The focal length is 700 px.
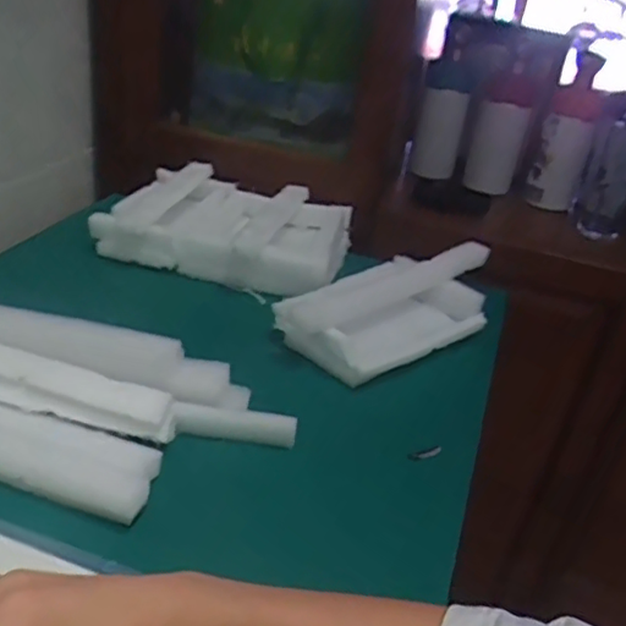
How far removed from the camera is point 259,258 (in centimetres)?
80.6

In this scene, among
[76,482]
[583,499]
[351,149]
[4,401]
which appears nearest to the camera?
[76,482]

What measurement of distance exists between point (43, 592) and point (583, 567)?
3.472 feet

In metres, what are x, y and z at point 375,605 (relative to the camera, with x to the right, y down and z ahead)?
(0.034, 0.159, 0.373)

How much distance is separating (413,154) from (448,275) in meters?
0.360

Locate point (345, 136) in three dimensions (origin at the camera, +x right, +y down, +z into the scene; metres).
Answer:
(0.047, -0.259, 1.038)

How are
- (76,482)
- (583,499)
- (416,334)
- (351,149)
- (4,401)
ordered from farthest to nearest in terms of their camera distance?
(583,499)
(351,149)
(416,334)
(4,401)
(76,482)

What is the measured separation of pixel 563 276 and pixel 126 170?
0.667 meters

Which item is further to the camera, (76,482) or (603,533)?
(603,533)

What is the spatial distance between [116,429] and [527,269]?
614mm

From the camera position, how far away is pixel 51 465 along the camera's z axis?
1.701 ft

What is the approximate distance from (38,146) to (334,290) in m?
0.482

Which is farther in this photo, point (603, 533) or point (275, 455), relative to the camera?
point (603, 533)

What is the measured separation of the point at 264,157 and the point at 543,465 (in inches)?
25.00

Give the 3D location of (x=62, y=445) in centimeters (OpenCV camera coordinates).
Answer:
(-19.3, 10.2, 53.1)

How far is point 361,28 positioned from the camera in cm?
91.5

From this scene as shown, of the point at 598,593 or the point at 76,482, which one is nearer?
the point at 76,482

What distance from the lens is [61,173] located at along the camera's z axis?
99.6 centimetres

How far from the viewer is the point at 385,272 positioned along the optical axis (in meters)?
0.810

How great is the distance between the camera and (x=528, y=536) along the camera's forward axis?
114.6 centimetres

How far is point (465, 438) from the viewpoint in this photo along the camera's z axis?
24.56 inches

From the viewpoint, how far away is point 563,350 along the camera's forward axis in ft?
3.366

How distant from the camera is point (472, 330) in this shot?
0.773 meters
